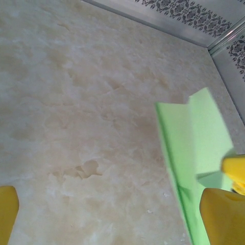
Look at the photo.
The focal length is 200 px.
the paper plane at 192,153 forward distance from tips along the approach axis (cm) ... 12
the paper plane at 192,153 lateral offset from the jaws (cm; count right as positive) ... 9
